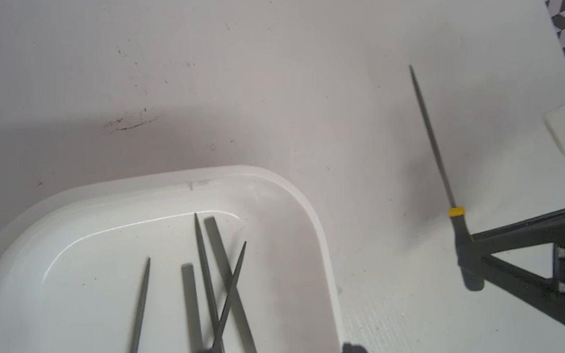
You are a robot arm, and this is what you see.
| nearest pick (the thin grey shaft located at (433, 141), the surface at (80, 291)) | The surface at (80, 291) |
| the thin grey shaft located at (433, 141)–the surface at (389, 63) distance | 0.090 m |
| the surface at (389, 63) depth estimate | 0.367 m |
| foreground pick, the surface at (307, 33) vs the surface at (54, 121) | The surface at (54, 121) |
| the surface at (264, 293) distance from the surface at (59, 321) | 0.134 m |
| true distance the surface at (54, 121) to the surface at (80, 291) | 0.100 m |
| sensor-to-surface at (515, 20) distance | 0.521 m |
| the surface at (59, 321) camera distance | 0.200 m |
